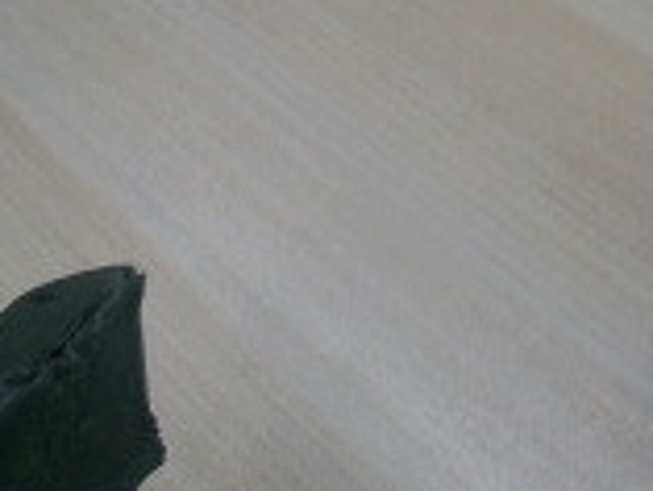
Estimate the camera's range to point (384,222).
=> 14.0 centimeters
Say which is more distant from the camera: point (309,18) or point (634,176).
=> point (309,18)
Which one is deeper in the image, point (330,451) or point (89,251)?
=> point (89,251)
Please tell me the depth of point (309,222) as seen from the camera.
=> 14.1 centimeters
